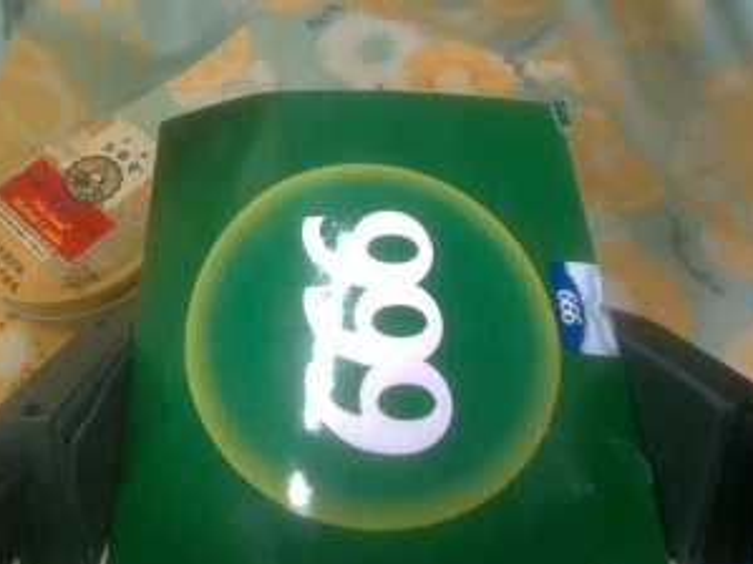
What width must the gripper clear to close on the red label?
1.7 centimetres
